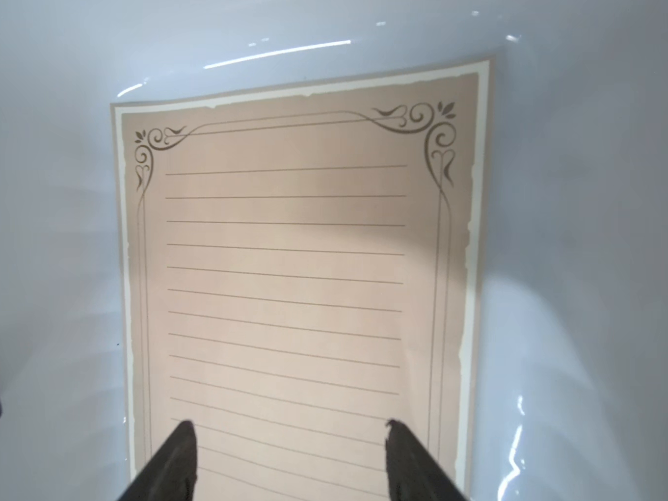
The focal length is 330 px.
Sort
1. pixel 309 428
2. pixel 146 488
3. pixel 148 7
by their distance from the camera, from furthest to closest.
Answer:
pixel 309 428
pixel 148 7
pixel 146 488

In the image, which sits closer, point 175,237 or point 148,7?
point 148,7

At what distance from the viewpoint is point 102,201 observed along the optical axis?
0.173 m

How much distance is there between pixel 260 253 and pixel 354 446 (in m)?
0.096

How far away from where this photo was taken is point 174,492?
73 millimetres

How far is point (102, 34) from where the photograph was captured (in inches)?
5.56

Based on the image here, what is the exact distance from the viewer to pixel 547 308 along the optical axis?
0.142m

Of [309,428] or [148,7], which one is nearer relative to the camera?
[148,7]

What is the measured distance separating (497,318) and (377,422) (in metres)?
0.068

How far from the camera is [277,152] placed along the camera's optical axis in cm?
15.4

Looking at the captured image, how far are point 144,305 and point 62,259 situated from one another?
4.8 cm

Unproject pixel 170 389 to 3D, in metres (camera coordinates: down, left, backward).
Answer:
(0.075, 0.095, -0.181)

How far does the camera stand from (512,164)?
13.7 cm

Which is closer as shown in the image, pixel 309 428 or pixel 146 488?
pixel 146 488

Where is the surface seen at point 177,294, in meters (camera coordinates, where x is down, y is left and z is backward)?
(0.023, 0.087, -0.173)

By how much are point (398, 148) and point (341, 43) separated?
47mm

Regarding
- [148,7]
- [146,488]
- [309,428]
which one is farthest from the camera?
[309,428]

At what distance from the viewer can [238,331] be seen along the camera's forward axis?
16.8cm

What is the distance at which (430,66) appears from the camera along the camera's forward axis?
0.136 m

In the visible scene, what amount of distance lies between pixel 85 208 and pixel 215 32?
0.115m

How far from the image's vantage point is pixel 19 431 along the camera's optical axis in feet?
0.475

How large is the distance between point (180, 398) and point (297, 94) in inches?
6.47

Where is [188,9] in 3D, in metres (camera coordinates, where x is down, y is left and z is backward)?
(-0.092, 0.060, -0.127)
